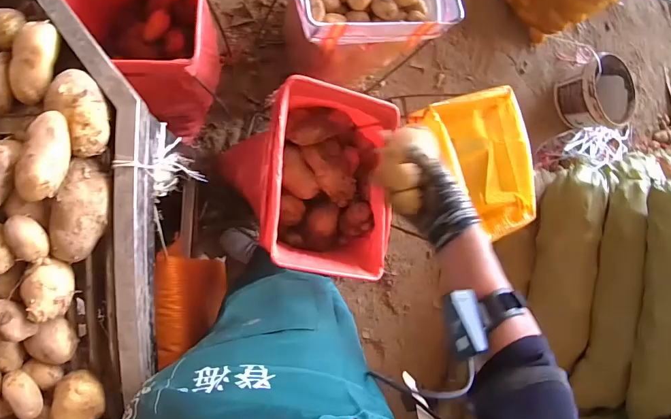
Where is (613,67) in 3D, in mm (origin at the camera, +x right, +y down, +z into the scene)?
(1023, -459, 1189)

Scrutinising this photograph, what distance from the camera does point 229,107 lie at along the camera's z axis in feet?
3.920

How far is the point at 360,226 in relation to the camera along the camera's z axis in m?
0.782

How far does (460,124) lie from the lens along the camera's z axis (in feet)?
3.853

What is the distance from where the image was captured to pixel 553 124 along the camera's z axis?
1494 millimetres

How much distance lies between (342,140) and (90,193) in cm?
49.0

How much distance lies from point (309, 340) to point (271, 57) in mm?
980

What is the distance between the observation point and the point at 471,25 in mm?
1363

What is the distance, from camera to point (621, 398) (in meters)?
0.925

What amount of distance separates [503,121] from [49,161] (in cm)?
77.1

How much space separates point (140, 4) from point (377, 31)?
1.847ft

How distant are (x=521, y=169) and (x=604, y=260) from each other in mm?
588

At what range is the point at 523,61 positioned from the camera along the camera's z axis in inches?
55.25

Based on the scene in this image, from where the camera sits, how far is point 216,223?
118.4 cm

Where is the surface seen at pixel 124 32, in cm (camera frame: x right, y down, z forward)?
(-48.1, -41.2, 81.6)

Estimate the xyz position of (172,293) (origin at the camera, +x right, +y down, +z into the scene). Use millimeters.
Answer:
(-281, 154, 688)

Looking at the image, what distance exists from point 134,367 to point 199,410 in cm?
19.5

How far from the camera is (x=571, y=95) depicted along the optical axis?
1.317m
